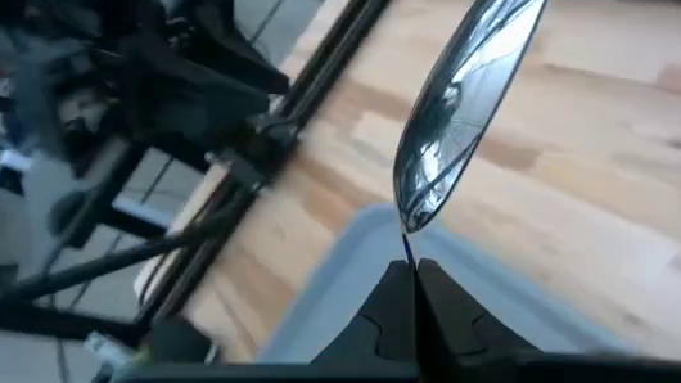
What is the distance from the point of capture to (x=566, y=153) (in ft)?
1.38

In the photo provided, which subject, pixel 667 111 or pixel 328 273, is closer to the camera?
pixel 667 111

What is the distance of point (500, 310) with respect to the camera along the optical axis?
390 mm

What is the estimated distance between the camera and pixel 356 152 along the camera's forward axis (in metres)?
0.62

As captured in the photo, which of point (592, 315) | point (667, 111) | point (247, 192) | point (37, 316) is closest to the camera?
point (592, 315)

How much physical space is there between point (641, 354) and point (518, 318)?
9.9 cm

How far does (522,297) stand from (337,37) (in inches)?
22.44

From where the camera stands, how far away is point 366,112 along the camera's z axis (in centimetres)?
64.2

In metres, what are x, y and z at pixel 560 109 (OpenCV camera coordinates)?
(0.241, -0.089, 0.446)

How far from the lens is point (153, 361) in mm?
545

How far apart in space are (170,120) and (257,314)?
1.271 feet

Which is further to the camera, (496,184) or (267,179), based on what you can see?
(267,179)

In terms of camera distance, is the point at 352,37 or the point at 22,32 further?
the point at 352,37

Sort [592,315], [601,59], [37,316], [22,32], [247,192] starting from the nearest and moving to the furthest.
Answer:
[22,32], [592,315], [601,59], [37,316], [247,192]

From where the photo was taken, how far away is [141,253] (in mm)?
641

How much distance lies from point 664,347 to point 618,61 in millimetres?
292

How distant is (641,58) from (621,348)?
293 mm

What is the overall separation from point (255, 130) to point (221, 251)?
214 mm

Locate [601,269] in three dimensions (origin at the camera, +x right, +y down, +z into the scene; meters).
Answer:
(0.232, 0.069, 0.354)

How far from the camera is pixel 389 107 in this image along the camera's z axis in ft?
2.02

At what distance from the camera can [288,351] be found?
1.698 feet

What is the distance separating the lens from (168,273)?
2.482ft

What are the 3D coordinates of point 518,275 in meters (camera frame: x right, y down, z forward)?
(0.173, 0.082, 0.393)
